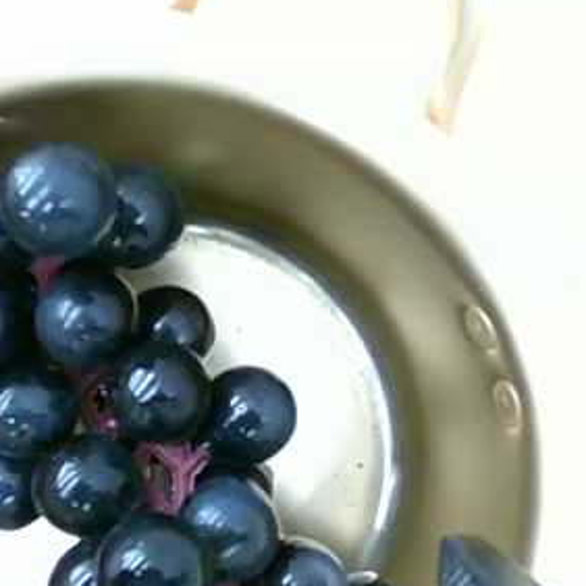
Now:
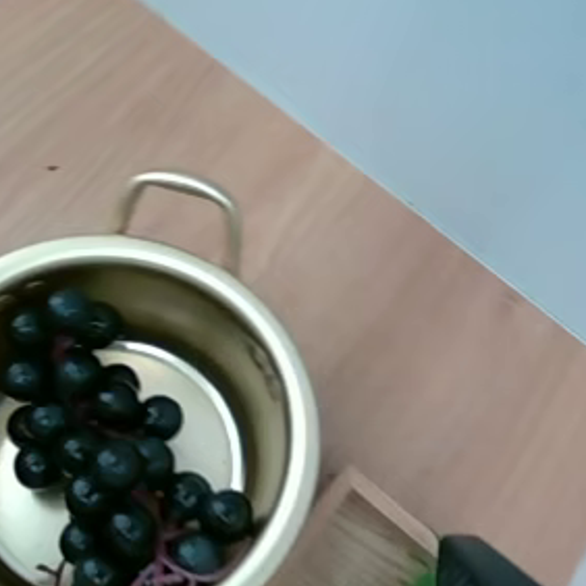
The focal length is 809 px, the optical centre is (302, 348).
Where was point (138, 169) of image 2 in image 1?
out of view
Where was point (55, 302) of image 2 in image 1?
[31, 176]
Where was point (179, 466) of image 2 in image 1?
[282, 487]
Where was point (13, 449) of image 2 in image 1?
out of view
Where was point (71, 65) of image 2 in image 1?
out of view
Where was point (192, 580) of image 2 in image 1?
out of view
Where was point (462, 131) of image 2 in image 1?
out of view
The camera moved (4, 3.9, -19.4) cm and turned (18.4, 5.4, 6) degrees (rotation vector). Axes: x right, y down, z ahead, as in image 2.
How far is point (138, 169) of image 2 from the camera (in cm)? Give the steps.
Match in image 1: out of view, so can't triangulate
Estimated depth: about 42.9 cm
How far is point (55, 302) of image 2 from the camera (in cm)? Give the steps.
Match in image 1: (31, 176)
Lens distortion: small
Corrected for the turn = (31, 176) rotated by (-18.4, -5.4, -6) degrees = (-57, 471)
Disparity in y = 471 - 302 = 169 px
Pixels from centre = 471 - 348 = 123 px
Depth = (focal length * move down - pixels from centre * move ahead) / disparity = (809 * 3.9 - 123 * (-19.4)) / 169 = (3155.1 - (-2386.2)) / 169 = 5541.3 / 169 = 32.8 cm
